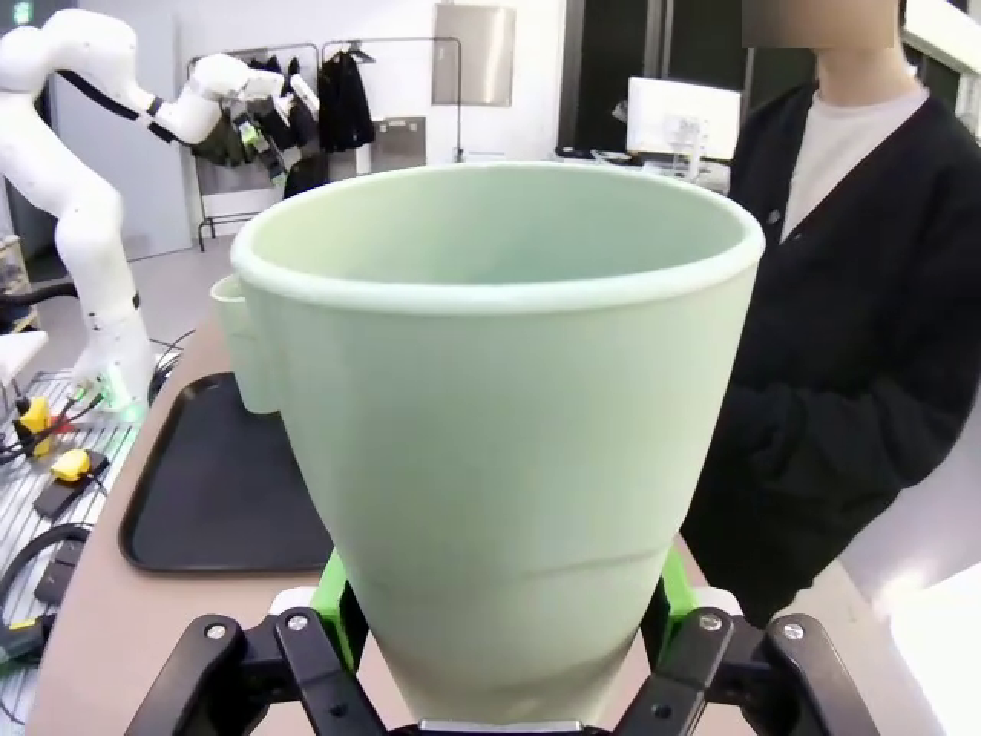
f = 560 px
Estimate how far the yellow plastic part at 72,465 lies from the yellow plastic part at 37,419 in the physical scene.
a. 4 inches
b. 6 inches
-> b
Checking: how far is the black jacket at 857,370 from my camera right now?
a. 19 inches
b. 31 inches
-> a
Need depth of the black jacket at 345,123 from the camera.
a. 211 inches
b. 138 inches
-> b
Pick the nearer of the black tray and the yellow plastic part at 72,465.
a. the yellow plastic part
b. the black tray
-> b
